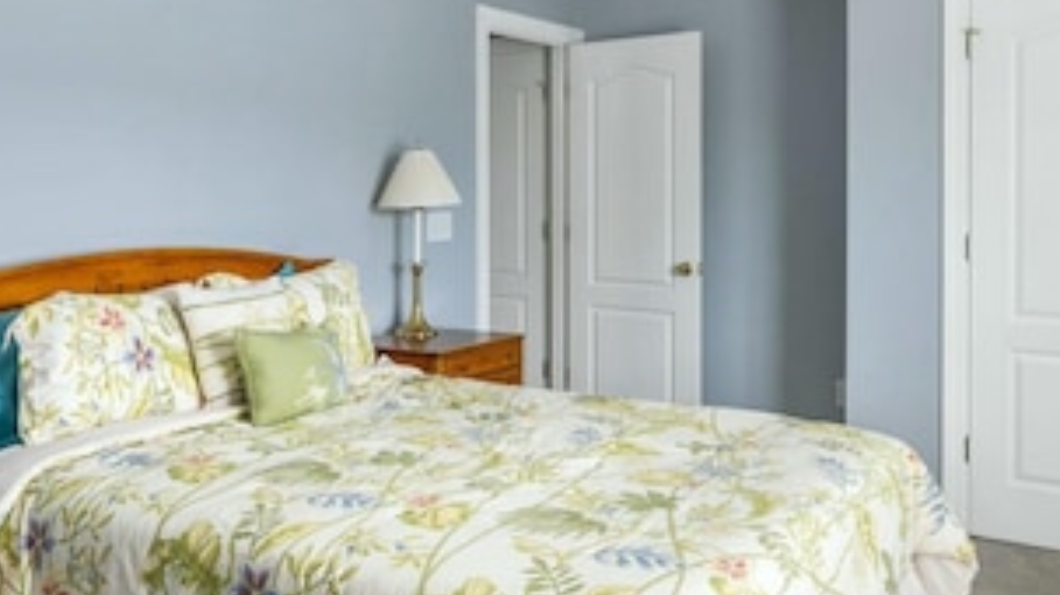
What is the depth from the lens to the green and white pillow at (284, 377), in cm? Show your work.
Edge pixels: (239, 376), (345, 376)
Actual size across the view ≈ 27.9 cm
Size in pixels = 345 - 239 = 106 px
Focal length ≈ 1060 px
Depth = focal length * actual size / size in pixels = 1060 * 27.9 / 106 = 279.0 cm
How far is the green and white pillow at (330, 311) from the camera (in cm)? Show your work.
Edge pixels: (323, 263), (354, 372)
Actual size across the view ≈ 35.5 cm
Size in pixels = sqrt((354 - 323)^2 + (372 - 263)^2) = 113 px
Depth = focal length * actual size / size in pixels = 1060 * 35.5 / 113 = 333.0 cm
